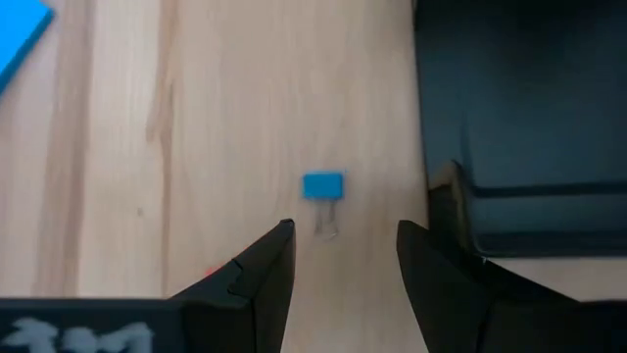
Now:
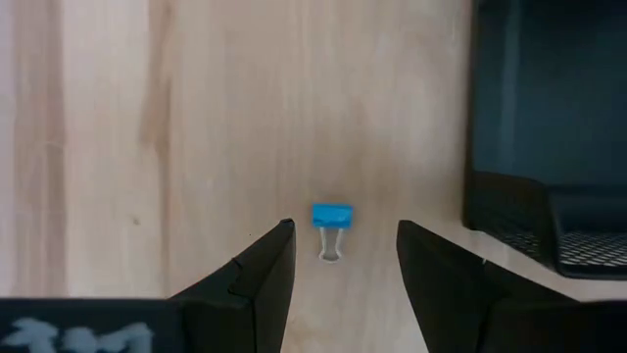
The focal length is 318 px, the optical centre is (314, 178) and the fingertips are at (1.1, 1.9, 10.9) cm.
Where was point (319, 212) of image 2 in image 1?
[312, 183]
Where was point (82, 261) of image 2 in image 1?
[92, 255]
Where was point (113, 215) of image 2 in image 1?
[121, 208]
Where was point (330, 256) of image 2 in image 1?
[327, 233]
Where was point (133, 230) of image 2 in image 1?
[137, 222]
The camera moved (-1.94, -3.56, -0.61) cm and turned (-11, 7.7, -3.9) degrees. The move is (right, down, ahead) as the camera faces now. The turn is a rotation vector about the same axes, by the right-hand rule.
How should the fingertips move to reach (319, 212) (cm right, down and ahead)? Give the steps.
Match in image 1: (312, 183)
Lens distortion: small
Without the rotation = (312, 183) rotated by (11, -7.7, 3.9) degrees = (270, 119)
Shift in y = 119 − 212 = -93 px
Pixels from centre = 119 − 178 = -59 px
Depth = (focal length × move down − pixels from centre × move ahead) / shift = (318 × (-3.56) − (-59) × (-0.61)) / (-93) = (-1132.08 − 35.99) / (-93) = -1168.07 / (-93) = 12.6 cm
Right of the camera = (x − centre x) × depth / focal length = (319 − 314) × 12.6 / 318 = 0.2 cm
Down from the camera = (y − centre y) × depth / focal length = (212 − 178) × 12.6 / 318 = 1.3 cm
From the fingertips = (right, down, depth) − fingertips = (0.2, 1.3, 12.6) − (1.1, 1.9, 10.9) = (-0.9, -0.6, 1.7) cm
Between the fingers? no
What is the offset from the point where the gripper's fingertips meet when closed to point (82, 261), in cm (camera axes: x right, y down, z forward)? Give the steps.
Match in image 1: (92, 255)
Lens distortion: small
Without the rotation = (92, 255) rotated by (11, -7.7, 3.9) degrees = (25, 180)
Shift in y = 180 − 261 = -81 px
Pixels from centre = 180 − 178 = 2 px
Depth = (focal length × move down − pixels from centre × move ahead) / shift = (318 × (-3.56) − 2 × (-0.61)) / (-81) = (-1132.08 − (-1.22)) / (-81) = -1130.86 / (-81) = 14.0 cm
Right of the camera ≈ -10.4 cm
Down from the camera ≈ 3.7 cm
From the fingertips = (right, down, depth) − fingertips = (-10.4, 3.7, 14.0) − (1.1, 1.9, 10.9) = (-11.5, 1.8, 3.1) cm
Between the fingers? no
